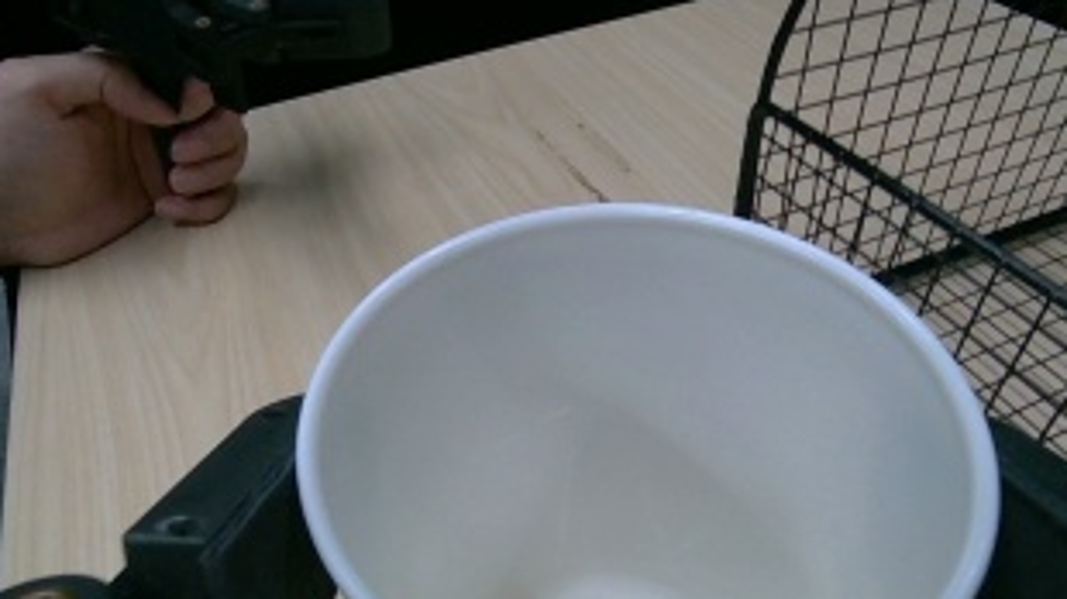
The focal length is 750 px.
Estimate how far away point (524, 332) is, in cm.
9.5
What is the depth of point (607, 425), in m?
0.11
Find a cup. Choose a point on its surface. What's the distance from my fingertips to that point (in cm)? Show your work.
Where the fingertips would meet: at (601, 422), depth: about 11.2 cm
Cup: at (641, 483), depth: about 11.7 cm
Forward = object depth - fingertip depth = 11.7 - 11.2 = 0.5 cm
Right of the fingertips: about 0.7 cm
Down from the fingertips: about 1.0 cm
Total distance = sqrt(forward^2 + right^2 + down^2) = sqrt(0.5^2 + 0.7^2 + 1.0^2) = 1.3 cm
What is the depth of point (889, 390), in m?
0.08
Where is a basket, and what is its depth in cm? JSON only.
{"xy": [1023, 173], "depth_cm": 35.6}
